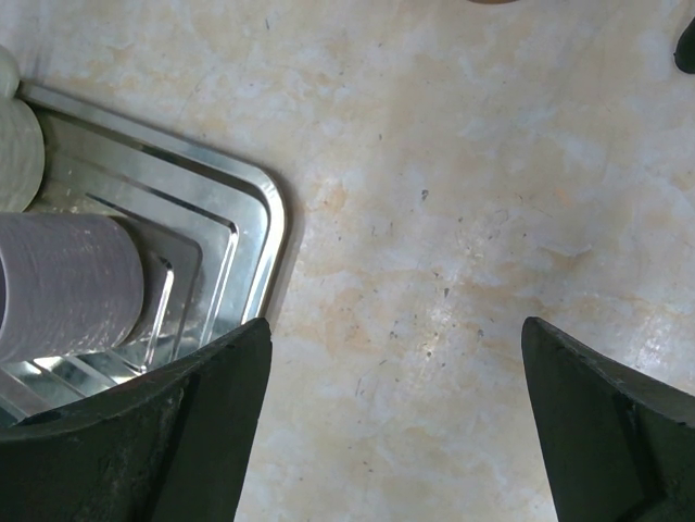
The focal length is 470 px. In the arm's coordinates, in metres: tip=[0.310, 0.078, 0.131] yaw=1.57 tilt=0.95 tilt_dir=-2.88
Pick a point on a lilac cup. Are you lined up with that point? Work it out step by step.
Lilac cup: at (45, 269)
Where the gripper would land if lowered straight down: (470, 308)
Gap right in the image ≈ -0.241 m
Gap up in the image ≈ 0.020 m
Image right, in the arm's axes = (cos(yaw), sin(yaw)) = (cos(1.57), sin(1.57)) = (0.001, 1.000)
Image up, in the arm's axes = (-sin(yaw), cos(yaw)) = (-1.000, 0.001)
Move = gap right × image right + gap up × image up = -0.241 × (0.001, 1.000) + 0.020 × (-1.000, 0.001) = (-0.020, -0.241) m
New position = tip + move = (0.310, 0.078) + (-0.020, -0.241) = (0.290, -0.163) m
Distance to move = √((-0.020)² + (-0.241)²) = 0.242 m
Lined up (within 0.02 m)? 0.242 ≥ 0.02, so no
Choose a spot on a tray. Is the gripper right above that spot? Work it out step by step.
Tray: at (196, 201)
Where the gripper would land if lowered straight down: (470, 308)
Gap right in the image ≈ -0.191 m
Gap up in the image ≈ 0.068 m
Image right, in the arm's axes = (cos(yaw), sin(yaw)) = (cos(1.57), sin(1.57)) = (0.001, 1.000)
Image up, in the arm's axes = (-sin(yaw), cos(yaw)) = (-1.000, 0.001)
Move = gap right × image right + gap up × image up = -0.191 × (0.001, 1.000) + 0.068 × (-1.000, 0.001) = (-0.068, -0.191) m
New position = tip + move = (0.310, 0.078) + (-0.068, -0.191) = (0.242, -0.113) m
Distance to move = √((-0.068)² + (-0.191)²) = 0.203 m
Lined up (within 0.02 m)? 0.203 ≥ 0.02, so no
